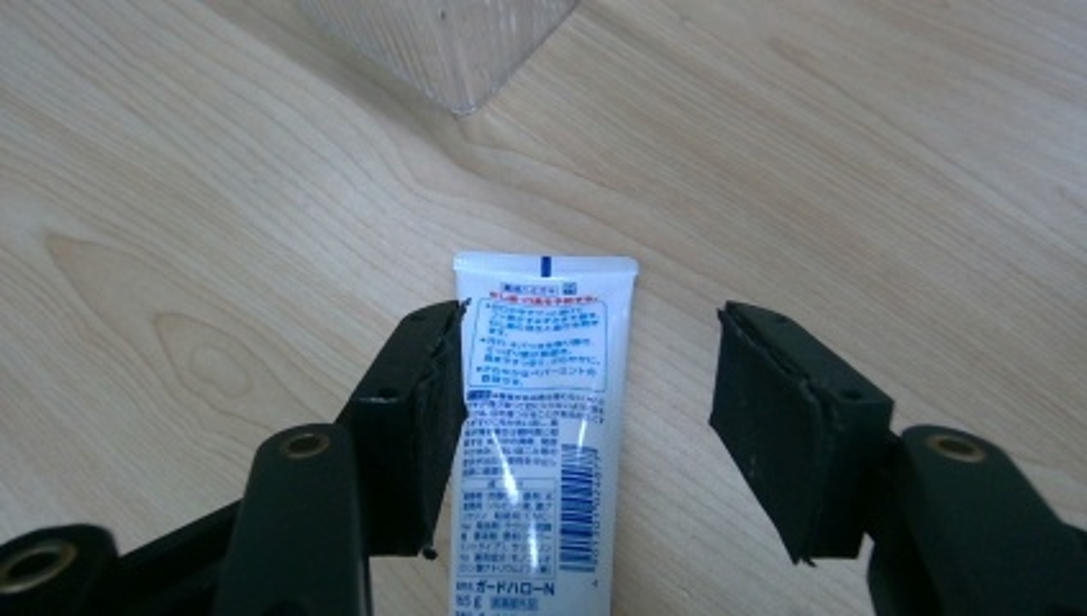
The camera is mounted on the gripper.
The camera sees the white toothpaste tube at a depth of 17.6 cm.
